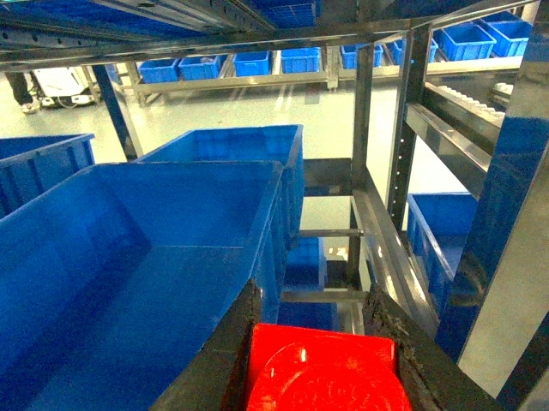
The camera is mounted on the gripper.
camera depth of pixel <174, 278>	55.2 centimetres
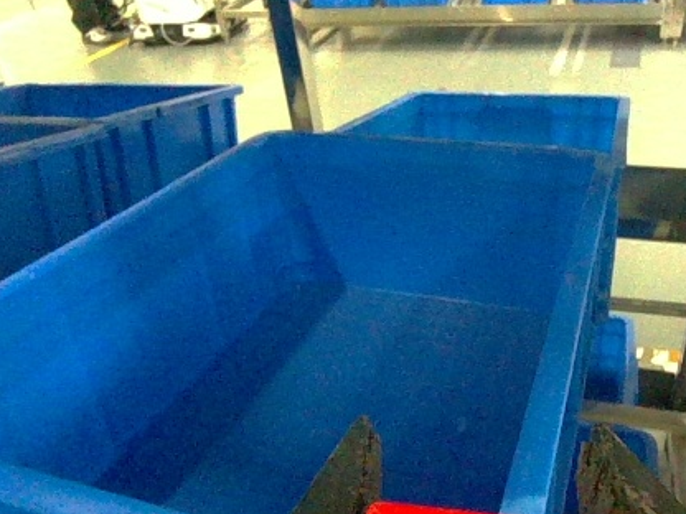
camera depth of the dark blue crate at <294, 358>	59.1 centimetres
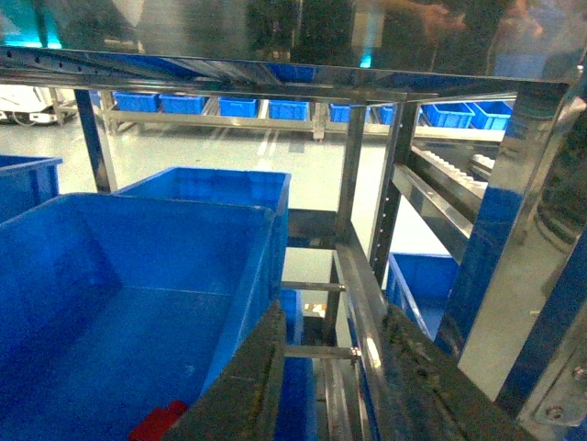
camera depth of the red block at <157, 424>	36.2 centimetres
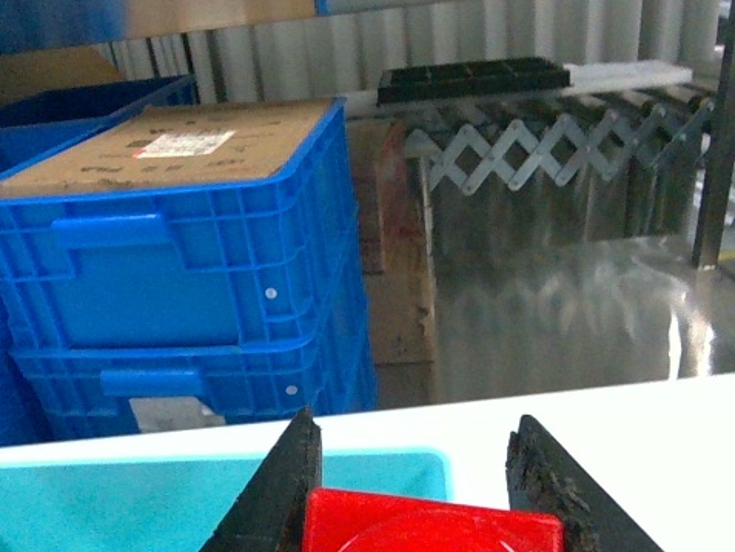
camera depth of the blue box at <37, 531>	38.7 centimetres
